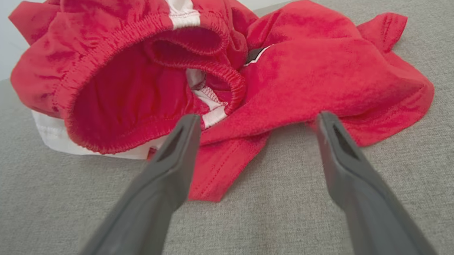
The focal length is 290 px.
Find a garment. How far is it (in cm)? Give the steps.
Location: (151, 52)
Edges: (27, 50), (401, 129)
Span in pixels = √((401 − 27)² + (129 − 50)²) = 382 px
Physical span ≈ 25.1 cm
Depth = focal length × physical span / span in pixels = 290 × 25.1 / 382 = 19.1 cm
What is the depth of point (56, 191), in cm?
23.4
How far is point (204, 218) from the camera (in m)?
0.187
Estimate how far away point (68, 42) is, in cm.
17.9
